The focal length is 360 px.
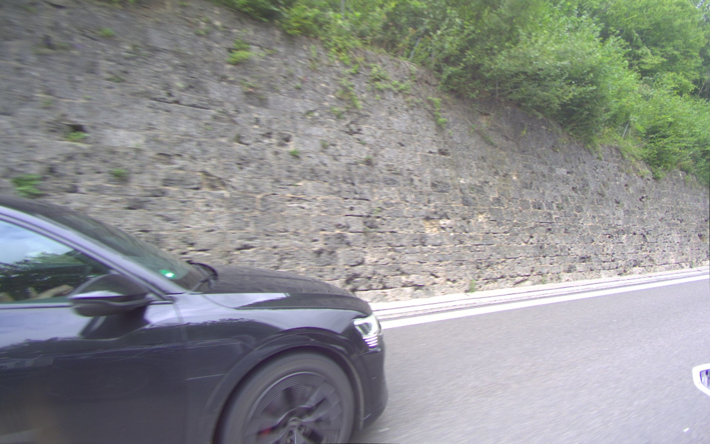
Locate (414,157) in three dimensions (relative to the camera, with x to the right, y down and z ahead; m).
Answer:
(1.22, -1.40, 7.84)

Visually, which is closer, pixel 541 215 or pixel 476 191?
pixel 476 191

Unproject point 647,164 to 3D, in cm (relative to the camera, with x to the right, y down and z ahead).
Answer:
(1117, -222, 1403)

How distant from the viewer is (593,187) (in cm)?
1158

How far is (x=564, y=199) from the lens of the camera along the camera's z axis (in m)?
10.6

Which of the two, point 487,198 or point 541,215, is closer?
point 487,198

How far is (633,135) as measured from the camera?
14533 mm

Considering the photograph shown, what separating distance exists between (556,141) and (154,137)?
10.5 metres

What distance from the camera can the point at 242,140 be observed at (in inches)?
231

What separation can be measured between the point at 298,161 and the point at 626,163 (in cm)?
1271

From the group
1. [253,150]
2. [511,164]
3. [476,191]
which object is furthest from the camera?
[511,164]

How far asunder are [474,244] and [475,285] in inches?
34.9

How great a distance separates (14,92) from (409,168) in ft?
20.4

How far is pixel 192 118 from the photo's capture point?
5.61 metres

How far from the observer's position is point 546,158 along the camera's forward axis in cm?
1046

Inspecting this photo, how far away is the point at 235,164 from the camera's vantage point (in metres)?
5.80

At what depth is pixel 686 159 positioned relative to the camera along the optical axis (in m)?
16.7

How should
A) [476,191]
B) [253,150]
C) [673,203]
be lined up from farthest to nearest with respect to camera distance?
[673,203]
[476,191]
[253,150]

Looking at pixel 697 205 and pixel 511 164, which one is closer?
pixel 511 164

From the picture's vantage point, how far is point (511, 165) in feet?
31.2

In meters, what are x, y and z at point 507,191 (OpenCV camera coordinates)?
(3.79, -0.80, 9.21)

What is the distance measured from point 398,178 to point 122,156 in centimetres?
475

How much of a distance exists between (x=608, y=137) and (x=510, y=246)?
291 inches
